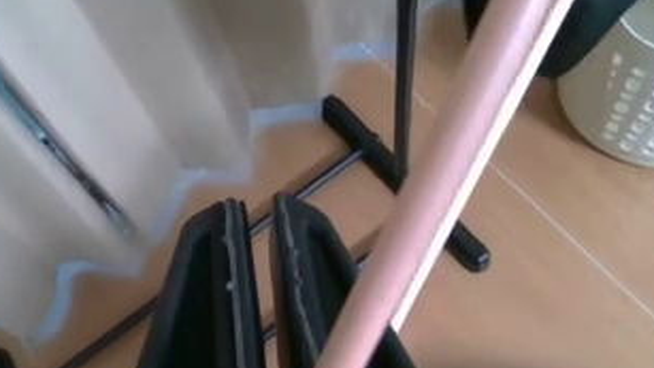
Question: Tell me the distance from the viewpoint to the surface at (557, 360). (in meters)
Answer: ~1.116 meters.

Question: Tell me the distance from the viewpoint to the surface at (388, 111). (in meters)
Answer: ~1.344 meters.

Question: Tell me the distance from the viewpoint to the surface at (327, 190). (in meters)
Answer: ~1.276 meters.

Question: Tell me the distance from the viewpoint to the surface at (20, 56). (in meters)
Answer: ~0.753 meters.

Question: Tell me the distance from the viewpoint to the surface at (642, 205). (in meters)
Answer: ~1.222 meters.

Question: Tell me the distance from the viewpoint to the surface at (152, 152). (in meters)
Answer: ~1.128 meters.

